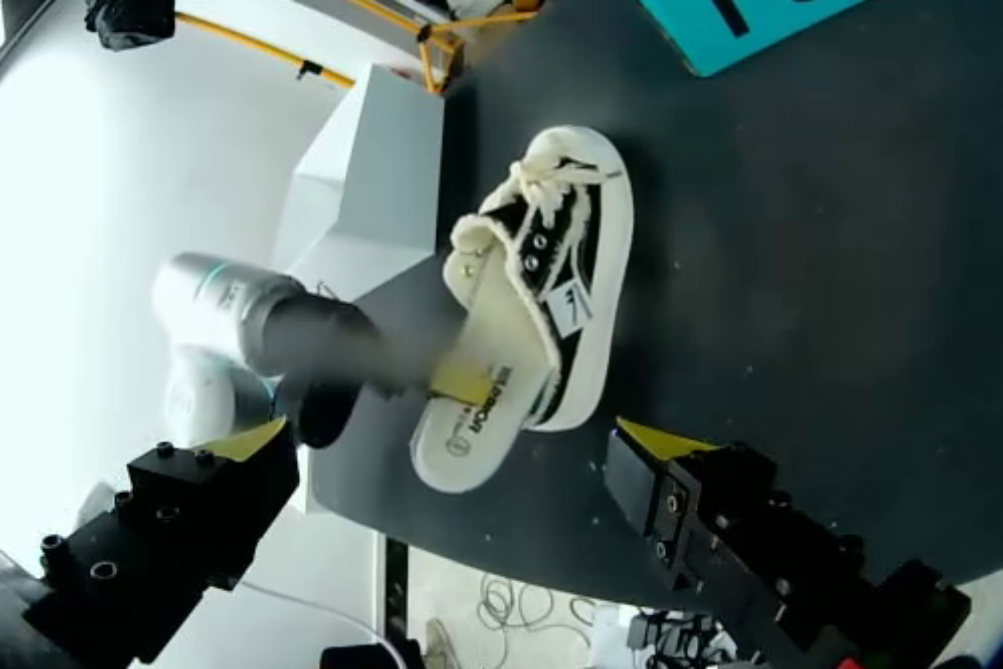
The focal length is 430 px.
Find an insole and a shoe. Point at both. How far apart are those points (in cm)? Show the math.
Insole: pixel (463, 440), depth ≈ 26.5 cm
Shoe: pixel (535, 270), depth ≈ 27.4 cm
Difference in the image plane ≈ 12.2 cm
Depth difference = 27.4 − 26.5 = 0.9 cm
Straight-line distance = √(difference in the image plane² + depth difference²) = √(12.2² + 0.9²) = 12.2 cm
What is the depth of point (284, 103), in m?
1.786
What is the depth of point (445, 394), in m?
0.276
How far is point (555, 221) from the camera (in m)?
0.290
